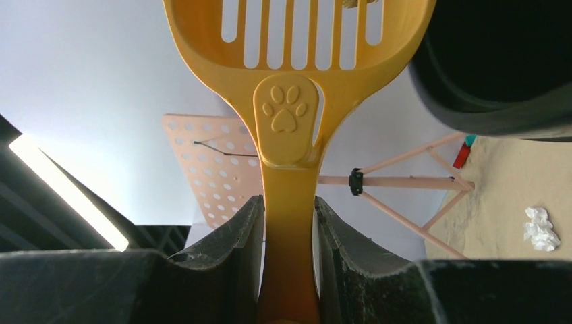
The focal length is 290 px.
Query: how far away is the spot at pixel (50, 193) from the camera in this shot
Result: Close to 64.5 in.
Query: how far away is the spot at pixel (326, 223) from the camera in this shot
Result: Close to 4.1 in.
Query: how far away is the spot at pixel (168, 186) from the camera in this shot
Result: Close to 40.2 in.
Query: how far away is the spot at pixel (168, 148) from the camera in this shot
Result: Close to 34.3 in.
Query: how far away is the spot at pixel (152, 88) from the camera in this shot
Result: Close to 28.2 in.
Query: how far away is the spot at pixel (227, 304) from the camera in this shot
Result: Close to 2.6 in.
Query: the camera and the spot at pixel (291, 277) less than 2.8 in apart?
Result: nope
